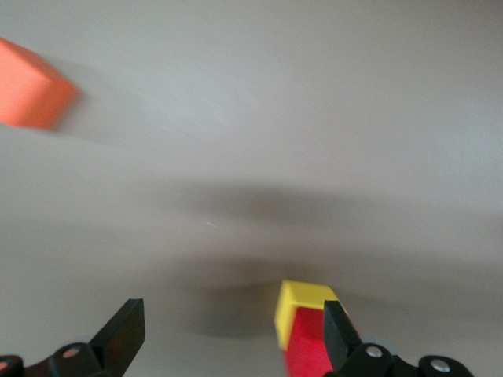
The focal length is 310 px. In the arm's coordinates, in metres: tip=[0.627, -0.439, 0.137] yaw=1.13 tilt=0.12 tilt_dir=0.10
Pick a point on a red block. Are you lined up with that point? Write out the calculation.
Red block: pixel (306, 357)
Where the gripper would land: (234, 227)
Offset right in the picture ≈ 0.053 m
Offset up in the picture ≈ -0.079 m
Picture right, in the arm's axes = (cos(yaw), sin(yaw)) = (cos(1.13), sin(1.13)) = (0.427, 0.904)
Picture up, in the arm's axes = (-sin(yaw), cos(yaw)) = (-0.904, 0.427)
Move = offset right × picture right + offset up × picture up = 0.053 × (0.427, 0.904) + (-0.079) × (-0.904, 0.427) = (0.094, 0.014) m
Goal = tip + move = (0.627, -0.439) + (0.094, 0.014) = (0.721, -0.425) m
Length of the move = √(0.094² + 0.014²) = 0.095 m
Lined up (within 0.02 m)? 0.095 ≥ 0.02, so no
